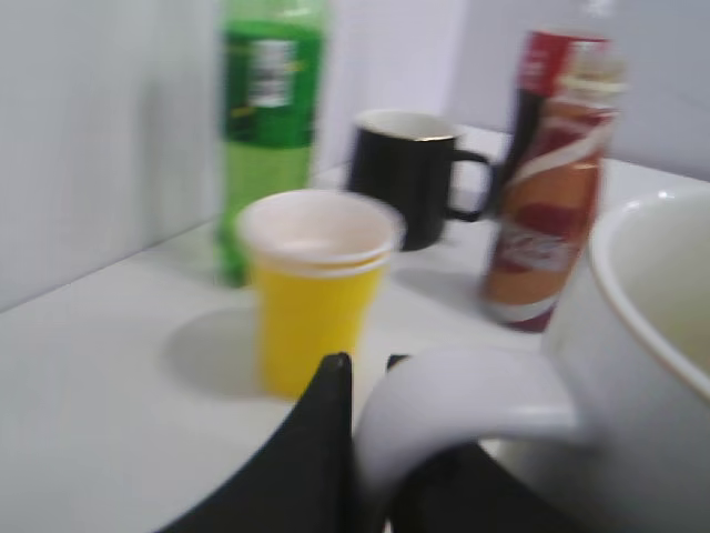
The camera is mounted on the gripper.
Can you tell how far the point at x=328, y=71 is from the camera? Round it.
50 cm
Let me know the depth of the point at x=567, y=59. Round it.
41 cm
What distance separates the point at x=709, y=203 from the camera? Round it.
9 cm
